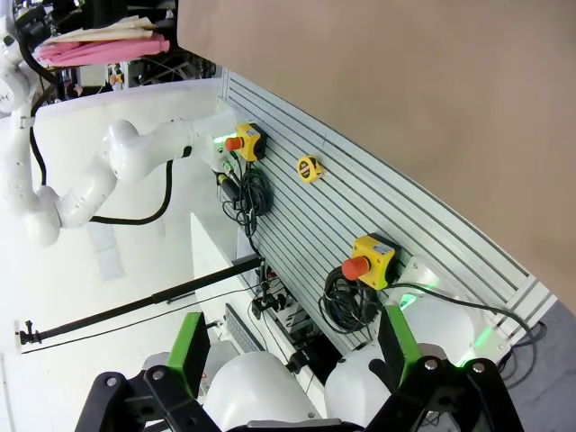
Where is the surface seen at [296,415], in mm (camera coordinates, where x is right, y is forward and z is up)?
(10, 323, -217)

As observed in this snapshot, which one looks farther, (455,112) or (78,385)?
(78,385)

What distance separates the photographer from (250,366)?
367 millimetres

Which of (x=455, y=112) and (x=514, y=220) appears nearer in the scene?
(x=514, y=220)

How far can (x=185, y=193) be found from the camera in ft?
7.342

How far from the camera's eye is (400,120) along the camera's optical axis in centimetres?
35.3

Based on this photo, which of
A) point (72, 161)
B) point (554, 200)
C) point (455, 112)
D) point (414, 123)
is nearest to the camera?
point (554, 200)

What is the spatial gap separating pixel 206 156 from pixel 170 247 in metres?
1.590

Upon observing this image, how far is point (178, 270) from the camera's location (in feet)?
8.218

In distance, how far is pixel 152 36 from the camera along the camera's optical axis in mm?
1535

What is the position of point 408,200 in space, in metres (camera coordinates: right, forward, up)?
(0.209, 0.540, 0.039)

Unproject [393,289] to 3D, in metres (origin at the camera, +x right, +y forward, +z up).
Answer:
(0.206, 0.601, -0.129)

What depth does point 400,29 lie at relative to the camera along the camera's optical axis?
308 mm

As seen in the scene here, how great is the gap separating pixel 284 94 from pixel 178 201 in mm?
1880

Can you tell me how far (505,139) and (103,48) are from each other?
185.7 centimetres

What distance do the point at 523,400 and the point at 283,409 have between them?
1.476 metres

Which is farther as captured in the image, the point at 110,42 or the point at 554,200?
the point at 110,42

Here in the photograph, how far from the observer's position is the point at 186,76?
331.8 centimetres

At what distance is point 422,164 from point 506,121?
0.378ft

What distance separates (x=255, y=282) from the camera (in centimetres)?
105.0

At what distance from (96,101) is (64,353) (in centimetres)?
184.8

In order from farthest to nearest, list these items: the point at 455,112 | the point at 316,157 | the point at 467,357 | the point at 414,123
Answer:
the point at 316,157, the point at 467,357, the point at 414,123, the point at 455,112

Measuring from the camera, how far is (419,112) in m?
0.327
